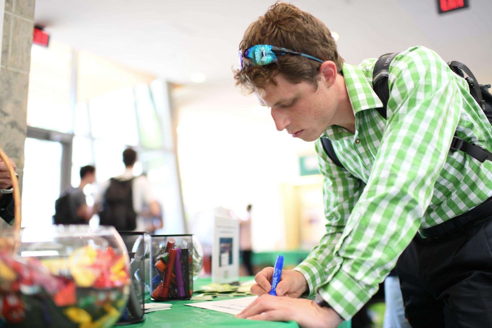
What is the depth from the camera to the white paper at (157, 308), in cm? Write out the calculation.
Edge pixels: (144, 308), (172, 305)
True size across the line of sight ≈ 6.9 cm
Size in pixels = √((172 − 144)² + (308 − 305)²) = 28 px
Focal length ≈ 400 px
Depth = focal length × true size / size in pixels = 400 × 6.9 / 28 = 98.6 cm
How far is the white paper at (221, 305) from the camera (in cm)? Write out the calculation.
Edge pixels: (185, 304), (258, 296)
True size across the line of sight ≈ 18.3 cm
Size in pixels = √((258 − 185)² + (304 − 296)²) = 73 px
Depth = focal length × true size / size in pixels = 400 × 18.3 / 73 = 100.3 cm
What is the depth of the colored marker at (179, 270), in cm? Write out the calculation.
Edge pixels: (177, 248), (181, 298)
True size across the line of sight ≈ 14.0 cm
Size in pixels = √((181 − 177)² + (298 − 248)²) = 50 px
Depth = focal length × true size / size in pixels = 400 × 14.0 / 50 = 112.0 cm
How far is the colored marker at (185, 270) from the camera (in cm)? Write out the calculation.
Edge pixels: (184, 248), (186, 298)
True size across the line of sight ≈ 14.2 cm
Size in pixels = √((186 − 184)² + (298 − 248)²) = 50 px
Depth = focal length × true size / size in pixels = 400 × 14.2 / 50 = 113.6 cm
